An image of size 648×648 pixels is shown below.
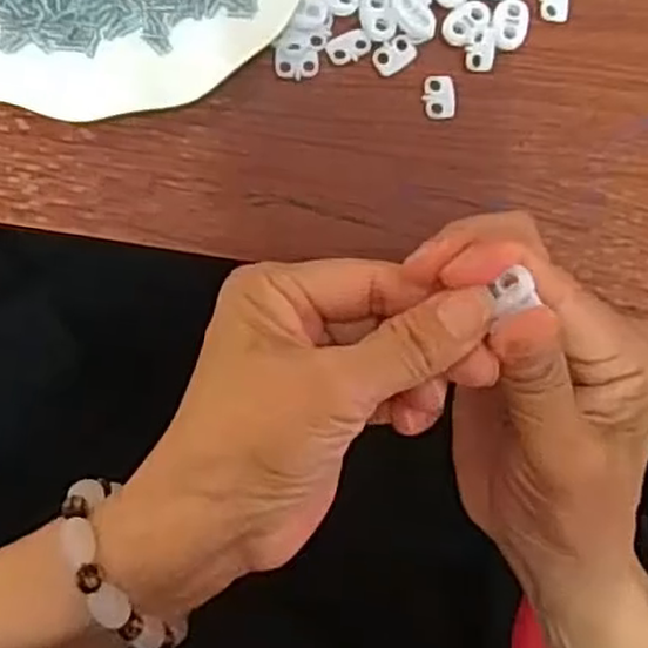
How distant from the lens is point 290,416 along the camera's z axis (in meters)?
0.24

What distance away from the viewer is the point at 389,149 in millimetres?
359

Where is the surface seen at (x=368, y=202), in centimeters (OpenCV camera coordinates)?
(1.7, -5.3, 35.8)

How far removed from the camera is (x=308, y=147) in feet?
1.16

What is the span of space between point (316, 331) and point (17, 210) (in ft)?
0.48

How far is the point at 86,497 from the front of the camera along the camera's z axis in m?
0.26

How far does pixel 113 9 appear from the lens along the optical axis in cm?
33.7

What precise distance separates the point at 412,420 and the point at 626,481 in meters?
0.07

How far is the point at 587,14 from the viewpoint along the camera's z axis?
1.220 feet

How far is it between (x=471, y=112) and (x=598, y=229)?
2.90 inches

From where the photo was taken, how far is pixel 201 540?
0.812 ft

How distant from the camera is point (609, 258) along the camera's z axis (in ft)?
1.22

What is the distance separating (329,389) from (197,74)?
0.16m

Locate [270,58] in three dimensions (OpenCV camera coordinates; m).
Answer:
(-0.024, -0.115, 0.352)

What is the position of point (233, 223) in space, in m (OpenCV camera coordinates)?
(-0.040, -0.044, 0.352)

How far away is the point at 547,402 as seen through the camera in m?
0.27

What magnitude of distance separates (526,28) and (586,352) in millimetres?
162
